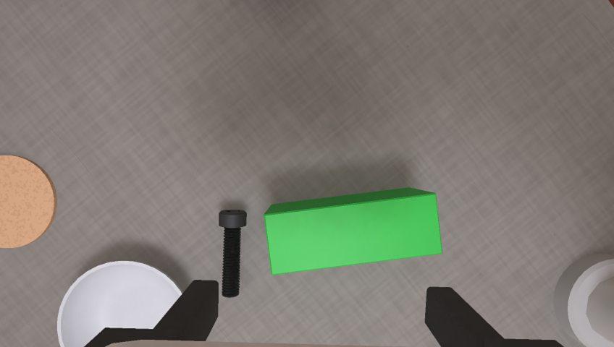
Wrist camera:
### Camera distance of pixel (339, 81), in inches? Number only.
12.1

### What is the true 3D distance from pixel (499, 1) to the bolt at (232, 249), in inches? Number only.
13.4

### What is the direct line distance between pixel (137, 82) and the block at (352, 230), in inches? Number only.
9.4

